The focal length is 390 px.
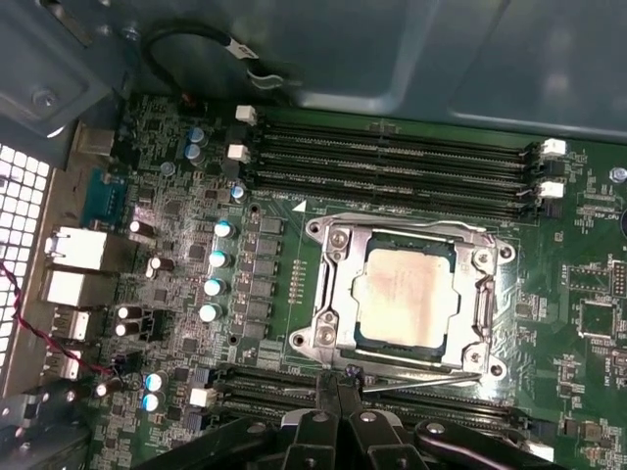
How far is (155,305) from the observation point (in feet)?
0.65

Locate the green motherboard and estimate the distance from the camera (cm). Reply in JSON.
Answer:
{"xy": [177, 216], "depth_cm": 20.3}

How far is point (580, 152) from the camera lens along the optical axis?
0.20 meters

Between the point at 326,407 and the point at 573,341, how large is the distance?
0.437 ft

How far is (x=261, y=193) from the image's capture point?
0.20m

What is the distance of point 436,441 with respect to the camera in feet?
0.34

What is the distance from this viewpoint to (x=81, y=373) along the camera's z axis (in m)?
0.18

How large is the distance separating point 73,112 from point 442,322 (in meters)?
0.18

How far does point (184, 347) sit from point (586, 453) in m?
0.20

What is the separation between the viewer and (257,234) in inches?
7.82

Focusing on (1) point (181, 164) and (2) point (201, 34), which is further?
(1) point (181, 164)

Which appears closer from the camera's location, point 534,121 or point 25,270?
point 25,270

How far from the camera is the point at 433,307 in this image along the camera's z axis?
0.594 ft

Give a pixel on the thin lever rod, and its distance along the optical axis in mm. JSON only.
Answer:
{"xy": [421, 385], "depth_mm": 182}

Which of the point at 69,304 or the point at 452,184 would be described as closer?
the point at 69,304

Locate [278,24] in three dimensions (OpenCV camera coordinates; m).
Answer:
(-0.013, -0.084, 0.150)

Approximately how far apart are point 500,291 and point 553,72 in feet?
0.32

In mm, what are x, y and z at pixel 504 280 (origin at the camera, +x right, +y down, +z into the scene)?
(94, 20, 189)

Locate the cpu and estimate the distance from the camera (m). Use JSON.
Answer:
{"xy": [407, 295], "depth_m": 0.182}

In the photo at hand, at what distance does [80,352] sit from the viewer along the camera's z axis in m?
0.18
